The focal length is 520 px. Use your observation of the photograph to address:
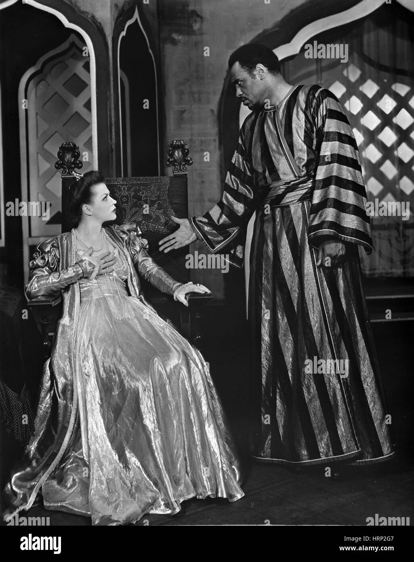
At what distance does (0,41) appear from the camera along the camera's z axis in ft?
9.43

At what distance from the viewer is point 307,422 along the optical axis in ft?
8.99

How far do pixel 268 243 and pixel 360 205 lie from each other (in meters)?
0.53

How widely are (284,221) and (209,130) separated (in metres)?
0.66

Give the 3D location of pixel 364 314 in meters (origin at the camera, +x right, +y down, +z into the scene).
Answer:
(0.85, 0.18, 2.78)

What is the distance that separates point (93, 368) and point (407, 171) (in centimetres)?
201

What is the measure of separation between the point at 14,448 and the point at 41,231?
1176 mm

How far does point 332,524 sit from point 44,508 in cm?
149

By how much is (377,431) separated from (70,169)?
2.17m

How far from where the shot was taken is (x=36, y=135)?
112 inches

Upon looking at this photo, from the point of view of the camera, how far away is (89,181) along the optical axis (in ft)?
9.10

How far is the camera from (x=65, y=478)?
101 inches

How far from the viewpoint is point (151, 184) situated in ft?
9.33

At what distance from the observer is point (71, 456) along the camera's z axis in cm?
259

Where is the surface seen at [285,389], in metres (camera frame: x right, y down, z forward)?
(0.42, 0.58, 2.78)

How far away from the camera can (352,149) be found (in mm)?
2758

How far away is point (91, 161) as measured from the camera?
2834 millimetres

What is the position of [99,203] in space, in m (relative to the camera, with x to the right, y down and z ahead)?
(-0.58, -0.42, 2.78)
